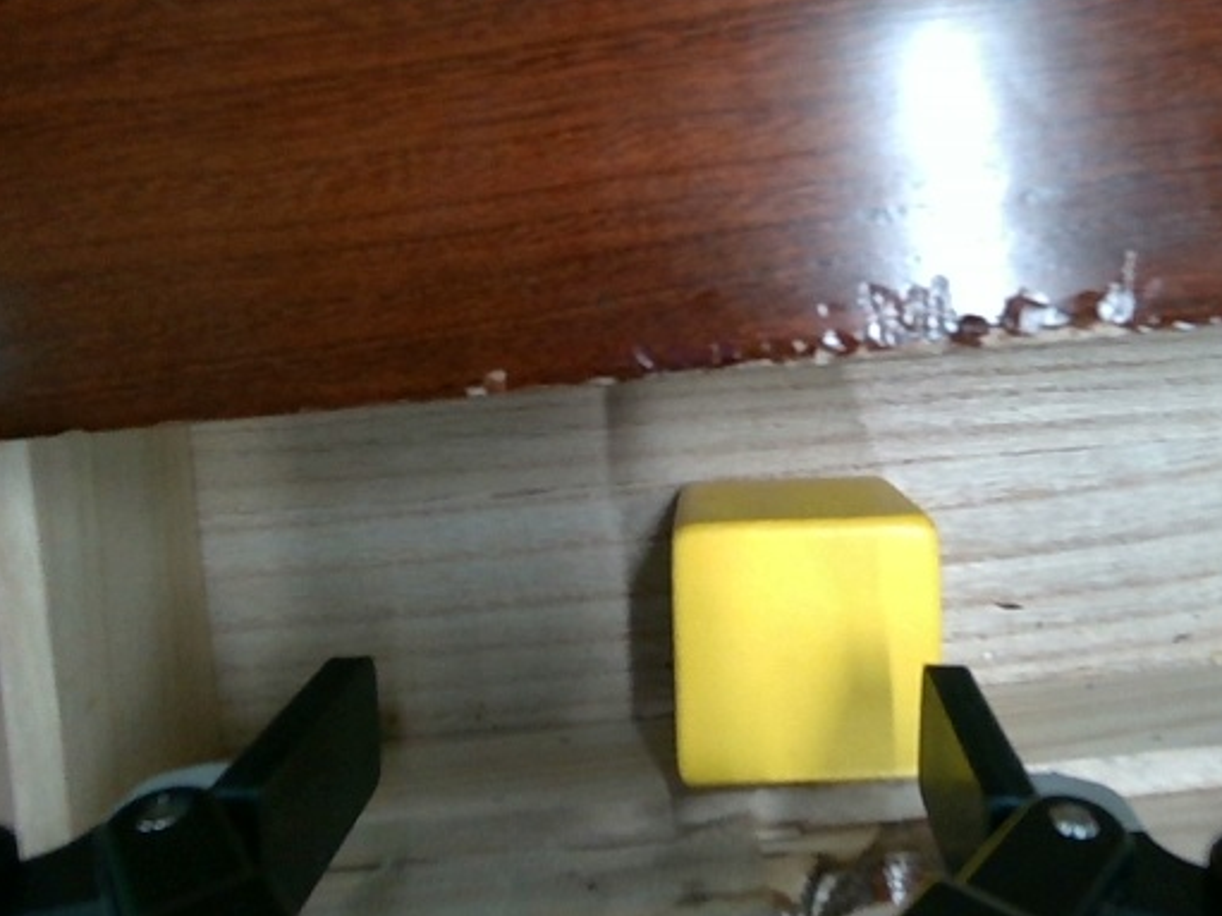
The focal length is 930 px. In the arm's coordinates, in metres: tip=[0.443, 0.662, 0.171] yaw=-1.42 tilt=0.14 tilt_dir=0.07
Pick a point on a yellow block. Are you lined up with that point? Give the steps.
Yellow block: at (807, 625)
Going straight down, the gripper lands at: (659, 677)
Offset right in the picture ≈ 0.027 m
Offset up in the picture ≈ 0.010 m
Picture right, in the arm's axes = (cos(yaw), sin(yaw)) = (cos(-1.42), sin(-1.42)) = (0.150, -0.989)
Picture up, in the arm's axes = (-sin(yaw), cos(yaw)) = (0.989, 0.150)
Move = offset right × picture right + offset up × picture up = 0.027 × (0.150, -0.989) + 0.010 × (0.989, 0.150) = (0.014, -0.025) m
New position = tip + move = (0.443, 0.662) + (0.014, -0.025) = (0.457, 0.637) m
Distance to move = √(0.014² + (-0.025)²) = 0.029 m
Lined up (within 0.02 m)? 0.029 ≥ 0.02, so no
